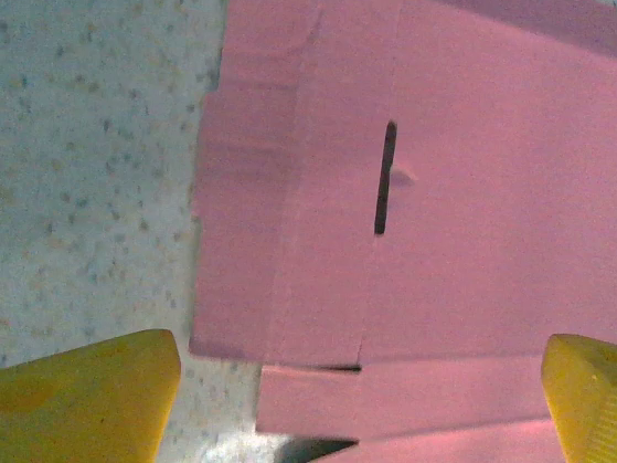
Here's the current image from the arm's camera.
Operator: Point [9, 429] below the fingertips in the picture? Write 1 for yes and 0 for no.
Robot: 1
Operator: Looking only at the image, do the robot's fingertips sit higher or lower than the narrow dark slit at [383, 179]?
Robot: lower
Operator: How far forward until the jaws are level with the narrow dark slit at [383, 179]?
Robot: roughly 76 millimetres
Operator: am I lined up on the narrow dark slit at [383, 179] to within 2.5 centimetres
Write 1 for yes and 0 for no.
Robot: 1
